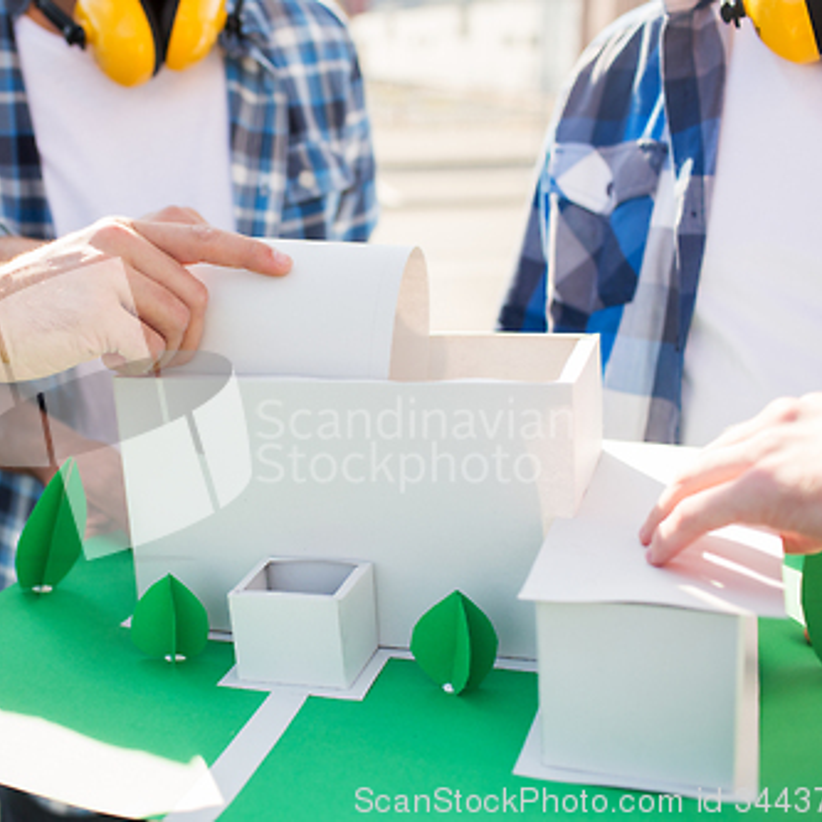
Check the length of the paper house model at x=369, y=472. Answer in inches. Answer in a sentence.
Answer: The longest side of the paper house model at x=369, y=472 is approximately 9.5in.
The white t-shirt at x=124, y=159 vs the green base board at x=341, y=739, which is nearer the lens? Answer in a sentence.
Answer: Comparing the white t-shirt at x=124, y=159 with the green base board at x=341, y=739, the nearer to the camera is the green base board.
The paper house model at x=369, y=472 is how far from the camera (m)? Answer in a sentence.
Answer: The paper house model at x=369, y=472 has a depth from the camera of 0.685m.
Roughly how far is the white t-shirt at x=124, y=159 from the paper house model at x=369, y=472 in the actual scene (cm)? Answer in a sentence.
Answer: Measured point to point, the white t-shirt at x=124, y=159 and the paper house model at x=369, y=472 are 56.5cm apart.
